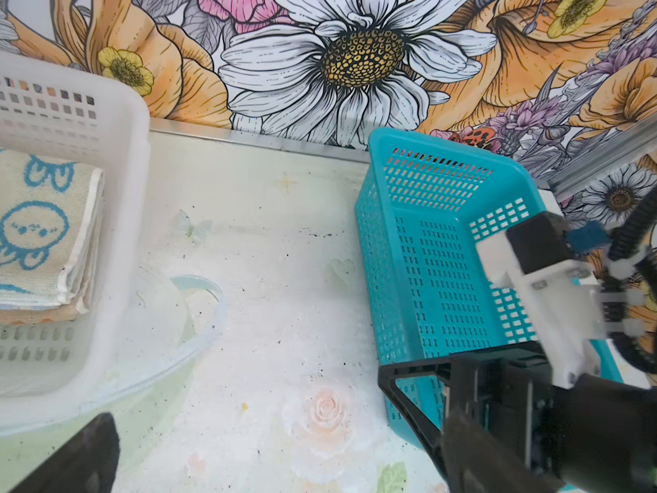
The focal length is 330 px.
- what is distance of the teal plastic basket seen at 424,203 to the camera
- 0.500 m
